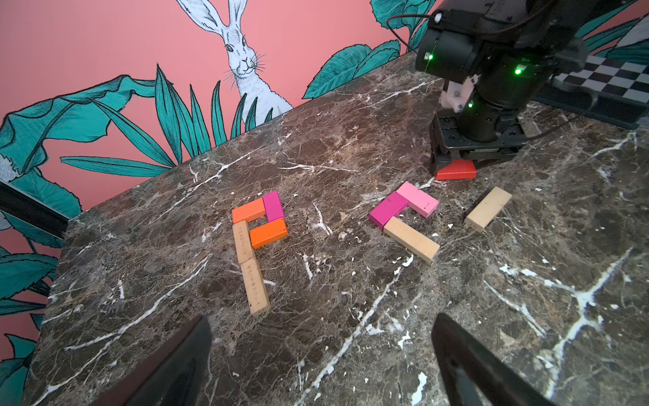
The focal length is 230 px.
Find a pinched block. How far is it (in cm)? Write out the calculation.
Location: (455, 172)
Endpoints: (438, 170), (475, 168)
Span in pixels = √((475 - 438)² + (170 - 168)²) = 37 px
Physical span ≈ 5.8 cm
Depth = focal length · physical span / span in pixels = 230 · 5.8 / 37 = 36.1 cm
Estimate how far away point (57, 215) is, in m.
0.512
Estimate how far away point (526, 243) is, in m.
0.309
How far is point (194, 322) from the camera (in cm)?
8.8
